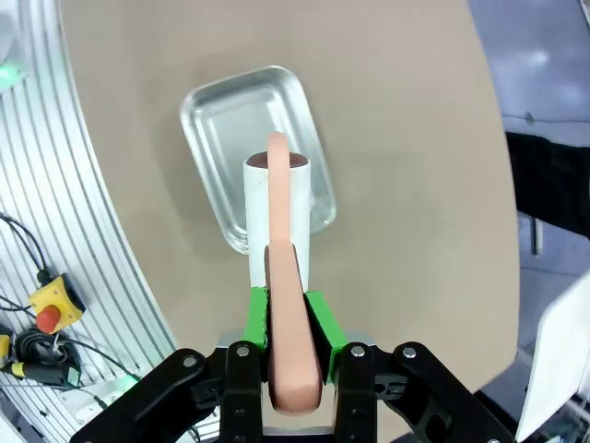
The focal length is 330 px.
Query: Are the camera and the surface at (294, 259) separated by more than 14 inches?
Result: no
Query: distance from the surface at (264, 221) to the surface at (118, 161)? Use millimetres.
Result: about 244 millimetres
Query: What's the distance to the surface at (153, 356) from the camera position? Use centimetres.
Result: about 55.8 centimetres
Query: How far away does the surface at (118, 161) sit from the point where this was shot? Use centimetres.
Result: about 35.0 centimetres
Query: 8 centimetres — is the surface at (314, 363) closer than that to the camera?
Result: no
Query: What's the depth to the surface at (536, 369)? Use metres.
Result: about 0.664 metres
